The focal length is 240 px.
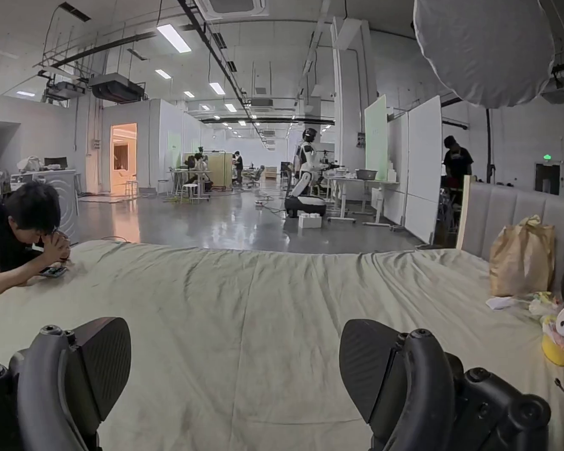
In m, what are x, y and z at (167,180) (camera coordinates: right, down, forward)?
(-3.279, -1.303, 6.330)

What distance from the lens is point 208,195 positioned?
6.112m

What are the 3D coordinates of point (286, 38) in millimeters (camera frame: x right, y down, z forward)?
(364, -5027, 5313)

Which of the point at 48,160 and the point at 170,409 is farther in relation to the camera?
the point at 48,160

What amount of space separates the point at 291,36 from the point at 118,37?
449.8cm

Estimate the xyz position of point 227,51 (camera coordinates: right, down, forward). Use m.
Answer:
(-1.406, -5.169, 5.802)

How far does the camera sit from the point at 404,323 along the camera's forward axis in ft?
1.799

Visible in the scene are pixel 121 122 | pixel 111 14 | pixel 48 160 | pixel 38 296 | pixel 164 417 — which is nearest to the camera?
pixel 164 417

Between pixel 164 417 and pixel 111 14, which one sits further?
pixel 111 14

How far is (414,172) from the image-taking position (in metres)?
3.061

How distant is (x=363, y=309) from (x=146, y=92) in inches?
320.47

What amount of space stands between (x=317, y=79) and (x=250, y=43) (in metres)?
2.207

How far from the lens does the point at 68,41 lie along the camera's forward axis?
10.730 ft

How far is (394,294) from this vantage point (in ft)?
2.296

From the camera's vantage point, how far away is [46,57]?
3.256 metres

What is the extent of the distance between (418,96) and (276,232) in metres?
6.356

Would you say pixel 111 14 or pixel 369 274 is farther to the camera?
pixel 111 14

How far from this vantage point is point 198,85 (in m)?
6.488

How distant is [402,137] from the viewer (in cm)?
341.1

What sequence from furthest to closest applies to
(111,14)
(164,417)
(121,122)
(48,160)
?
(121,122), (48,160), (111,14), (164,417)

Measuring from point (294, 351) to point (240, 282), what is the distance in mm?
337

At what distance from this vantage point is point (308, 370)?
0.406 m

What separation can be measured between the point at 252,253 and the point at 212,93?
24.610ft
